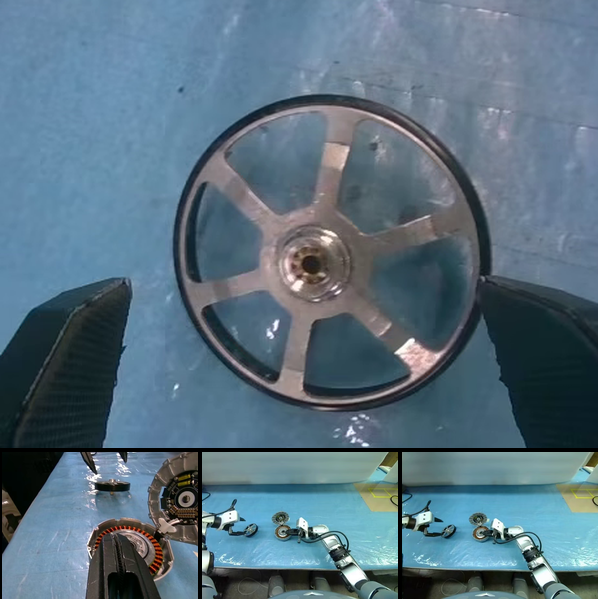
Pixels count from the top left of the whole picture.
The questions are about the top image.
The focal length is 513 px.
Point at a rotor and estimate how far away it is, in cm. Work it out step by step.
Position in the image: (334, 252)
Endpoints: (174, 252), (488, 252)
Apparent span = 488 - 174 = 314 px
Real span ≈ 8.1 cm
Distance from the camera = focal length * real span / apparent span = 513 * 8.1 / 314 = 13.2 cm
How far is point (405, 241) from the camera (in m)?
0.124
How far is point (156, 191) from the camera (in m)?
0.175
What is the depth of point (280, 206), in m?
0.162
